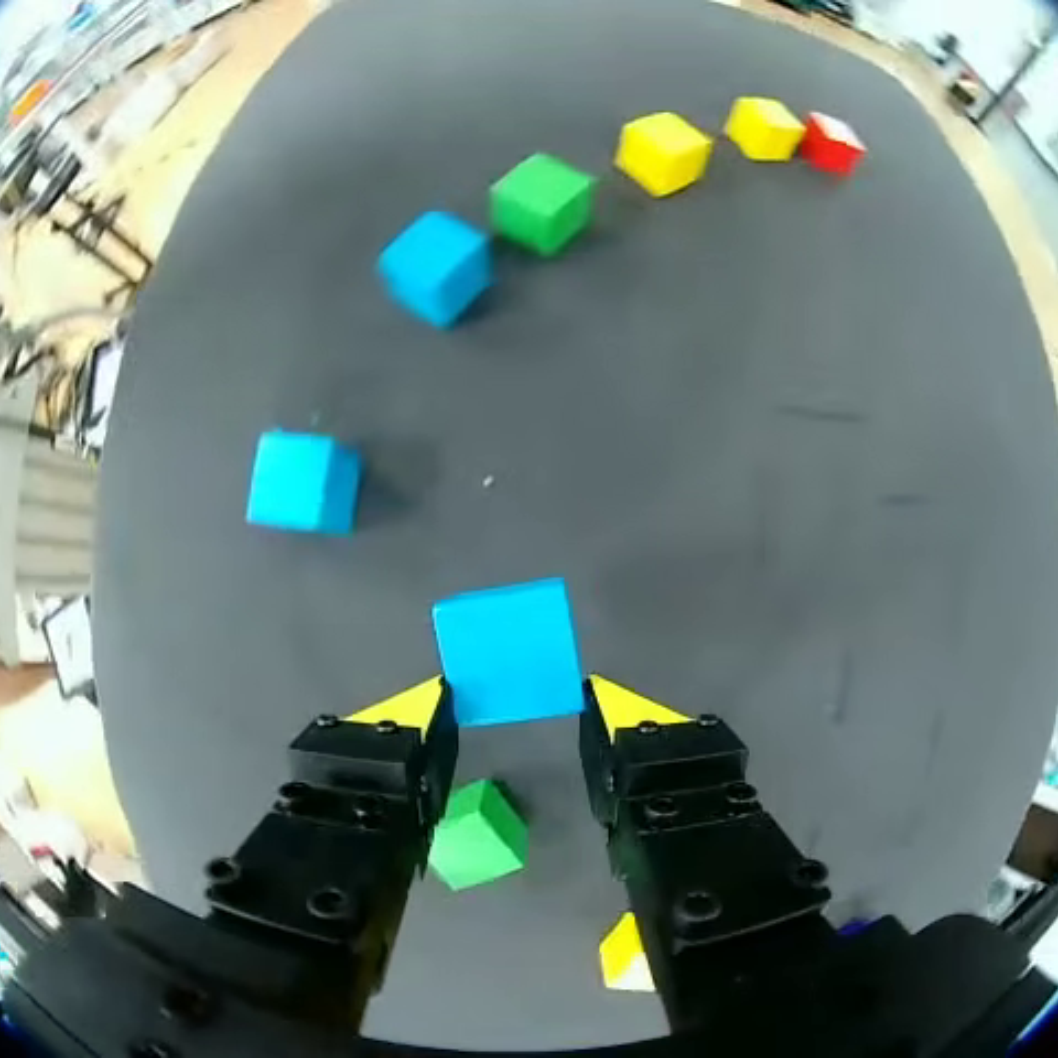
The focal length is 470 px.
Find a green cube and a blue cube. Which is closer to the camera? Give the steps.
Green cube: pixel (543, 199), depth ≈ 15.2 cm
Blue cube: pixel (508, 649), depth ≈ 10.2 cm
Compare the depths: 10.2 < 15.2
Closer to the camera: blue cube
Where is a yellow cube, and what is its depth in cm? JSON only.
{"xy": [664, 153], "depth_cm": 15.8}
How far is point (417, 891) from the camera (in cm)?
15.4
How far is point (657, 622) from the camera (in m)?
0.166
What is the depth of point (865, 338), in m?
0.177
